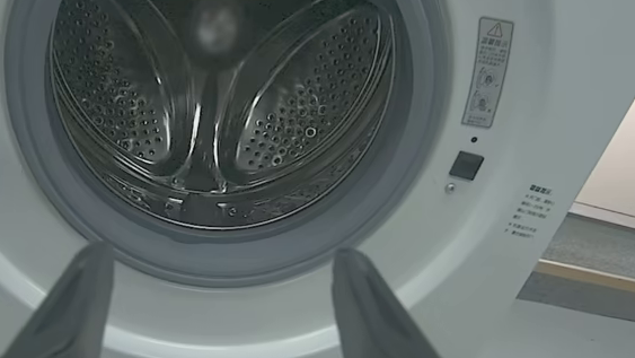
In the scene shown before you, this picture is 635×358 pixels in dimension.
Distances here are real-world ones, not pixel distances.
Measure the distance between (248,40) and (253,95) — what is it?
78 millimetres

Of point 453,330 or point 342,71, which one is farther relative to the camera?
point 342,71

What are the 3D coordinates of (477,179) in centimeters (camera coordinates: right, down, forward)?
(13.0, 0.1, 49.1)

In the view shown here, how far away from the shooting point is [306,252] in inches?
19.70

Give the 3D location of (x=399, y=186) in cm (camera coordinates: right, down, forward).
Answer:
(6.6, 0.7, 48.2)

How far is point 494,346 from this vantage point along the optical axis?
3.896 feet

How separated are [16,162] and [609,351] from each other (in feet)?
4.312

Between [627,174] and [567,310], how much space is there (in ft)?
1.732

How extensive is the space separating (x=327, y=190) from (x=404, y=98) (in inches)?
4.09

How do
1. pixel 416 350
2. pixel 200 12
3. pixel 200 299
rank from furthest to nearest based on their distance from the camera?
pixel 200 12 > pixel 200 299 > pixel 416 350

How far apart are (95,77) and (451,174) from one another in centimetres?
46.3

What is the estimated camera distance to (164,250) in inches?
18.84

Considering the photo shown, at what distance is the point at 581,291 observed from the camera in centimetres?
143.8

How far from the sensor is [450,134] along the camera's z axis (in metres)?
0.471

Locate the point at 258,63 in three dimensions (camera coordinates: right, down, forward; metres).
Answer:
(-0.082, -0.156, 0.765)

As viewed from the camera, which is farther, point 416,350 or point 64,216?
point 64,216

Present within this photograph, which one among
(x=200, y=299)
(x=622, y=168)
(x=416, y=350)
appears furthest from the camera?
(x=622, y=168)

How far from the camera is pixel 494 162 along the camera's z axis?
19.06 inches

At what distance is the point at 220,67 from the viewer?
0.761 metres

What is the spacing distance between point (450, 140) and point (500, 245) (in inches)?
4.18

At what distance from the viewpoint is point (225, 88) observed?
30.59 inches

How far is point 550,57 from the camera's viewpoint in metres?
0.439

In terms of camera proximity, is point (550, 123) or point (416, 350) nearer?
point (416, 350)
